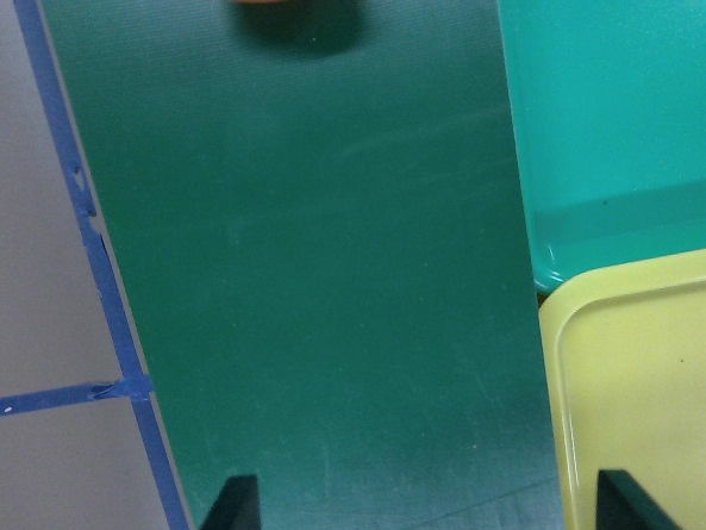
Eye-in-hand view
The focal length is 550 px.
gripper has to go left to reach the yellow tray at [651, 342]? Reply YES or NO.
NO
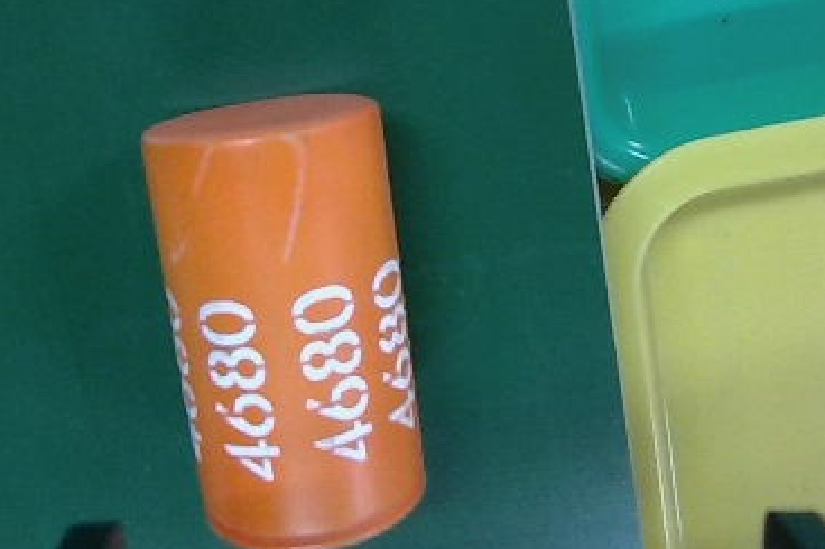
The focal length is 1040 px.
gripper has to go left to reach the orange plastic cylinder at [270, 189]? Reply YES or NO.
YES
